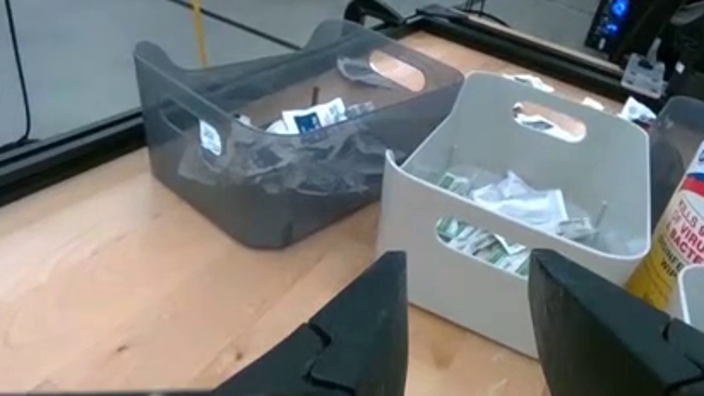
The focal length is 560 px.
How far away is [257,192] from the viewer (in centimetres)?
30.3

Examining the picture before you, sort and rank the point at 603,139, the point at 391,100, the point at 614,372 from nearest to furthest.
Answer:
the point at 614,372
the point at 603,139
the point at 391,100

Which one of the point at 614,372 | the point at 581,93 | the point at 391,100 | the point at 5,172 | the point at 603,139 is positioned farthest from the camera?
the point at 581,93

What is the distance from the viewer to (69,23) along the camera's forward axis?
96.96 inches

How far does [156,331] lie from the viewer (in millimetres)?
270

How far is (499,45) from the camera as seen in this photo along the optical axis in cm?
72.5

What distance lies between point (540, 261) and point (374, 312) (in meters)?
0.036

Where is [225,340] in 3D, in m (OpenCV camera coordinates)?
(-0.058, 0.066, 0.271)

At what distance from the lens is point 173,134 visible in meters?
0.332

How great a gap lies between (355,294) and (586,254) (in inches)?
7.51

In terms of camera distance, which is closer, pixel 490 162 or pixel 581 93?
pixel 490 162

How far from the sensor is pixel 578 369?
0.081 m

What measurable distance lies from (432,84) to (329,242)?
5.86 inches

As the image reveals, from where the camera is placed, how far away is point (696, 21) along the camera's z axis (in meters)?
0.583

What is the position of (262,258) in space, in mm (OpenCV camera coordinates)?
(-49, 33, 322)

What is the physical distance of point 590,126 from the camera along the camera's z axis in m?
0.389

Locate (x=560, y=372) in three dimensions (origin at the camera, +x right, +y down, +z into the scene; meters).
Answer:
(0.034, 0.028, 0.088)

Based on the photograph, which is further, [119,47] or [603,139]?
[119,47]

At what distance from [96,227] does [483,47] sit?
0.563 metres

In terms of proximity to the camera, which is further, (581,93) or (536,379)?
(581,93)

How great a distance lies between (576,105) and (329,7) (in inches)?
119.00

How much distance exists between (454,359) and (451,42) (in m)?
0.551

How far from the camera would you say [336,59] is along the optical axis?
44.8 centimetres
